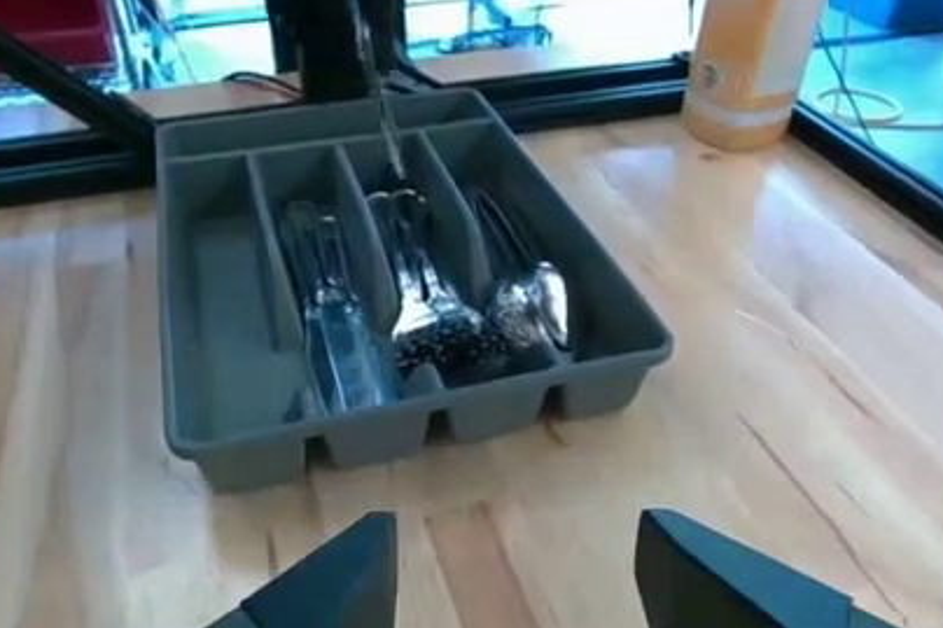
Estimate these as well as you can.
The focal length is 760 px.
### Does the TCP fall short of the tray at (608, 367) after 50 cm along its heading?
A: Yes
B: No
B: No

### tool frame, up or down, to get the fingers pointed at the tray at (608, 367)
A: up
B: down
B: down

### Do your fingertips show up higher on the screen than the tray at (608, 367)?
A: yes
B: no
B: no

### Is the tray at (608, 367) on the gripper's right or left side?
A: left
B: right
B: right

